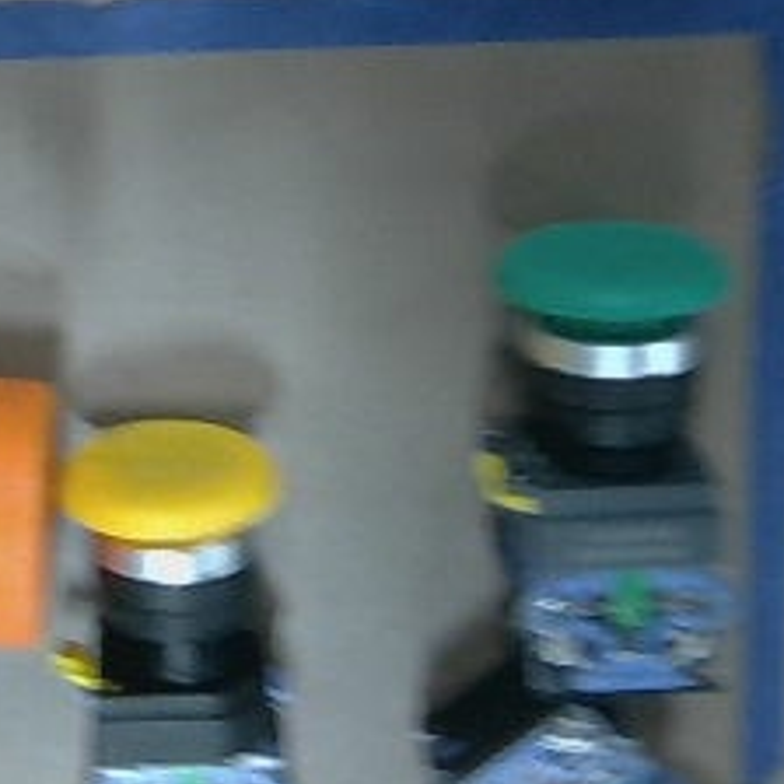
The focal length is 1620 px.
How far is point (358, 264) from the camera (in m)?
0.291
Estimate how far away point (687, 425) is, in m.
0.277
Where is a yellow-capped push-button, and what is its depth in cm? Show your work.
Location: (162, 477)
Opposite edges: (64, 483), (278, 483)
Span in pixels = 278 - 64 = 214 px
Real span ≈ 3.6 cm
Depth = focal length * real span / span in pixels = 1620 * 3.6 / 214 = 27.3 cm
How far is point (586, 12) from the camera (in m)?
0.280
